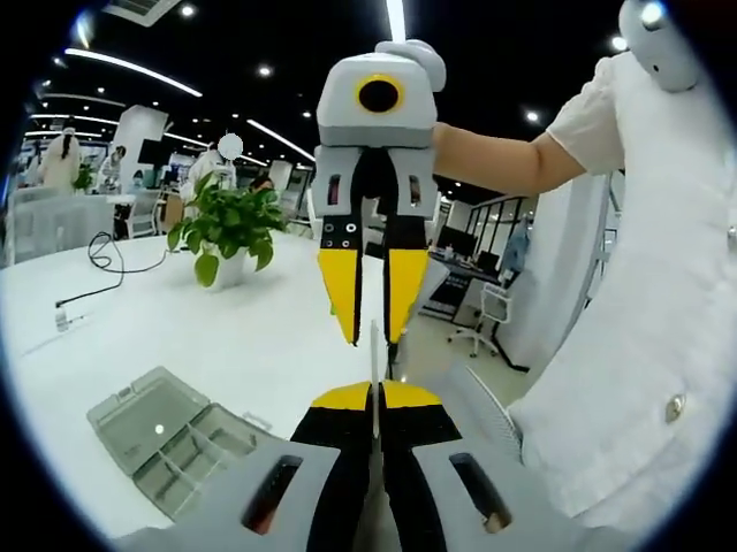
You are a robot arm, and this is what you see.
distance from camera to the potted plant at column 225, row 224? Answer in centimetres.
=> Approximately 54.1 centimetres.
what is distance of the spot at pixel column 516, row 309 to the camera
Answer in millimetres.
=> Maybe 2297 millimetres.
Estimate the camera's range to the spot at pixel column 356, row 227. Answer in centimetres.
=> 13.2 centimetres from the camera.
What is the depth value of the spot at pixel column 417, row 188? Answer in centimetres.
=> Roughly 14.2 centimetres from the viewpoint.
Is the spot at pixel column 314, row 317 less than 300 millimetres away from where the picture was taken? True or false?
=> False.
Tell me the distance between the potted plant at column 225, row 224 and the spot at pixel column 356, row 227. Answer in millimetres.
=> I'd say 568 millimetres.
